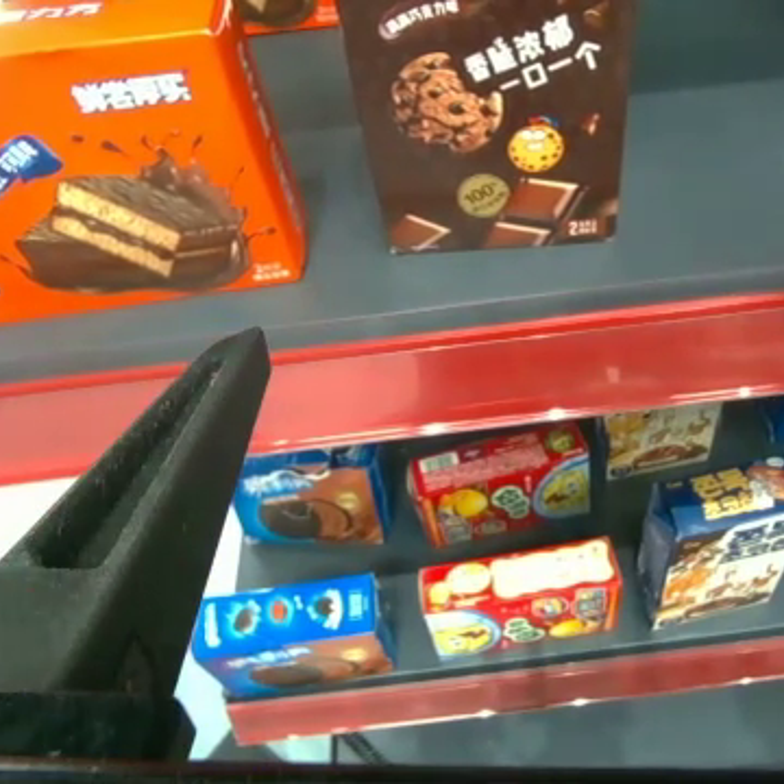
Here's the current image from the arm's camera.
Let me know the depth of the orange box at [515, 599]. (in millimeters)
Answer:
about 491 mm
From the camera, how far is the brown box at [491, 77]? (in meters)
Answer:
about 0.205 m
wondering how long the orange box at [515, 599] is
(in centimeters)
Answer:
about 13.4 cm
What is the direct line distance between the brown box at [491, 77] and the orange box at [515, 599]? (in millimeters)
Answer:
about 366 mm
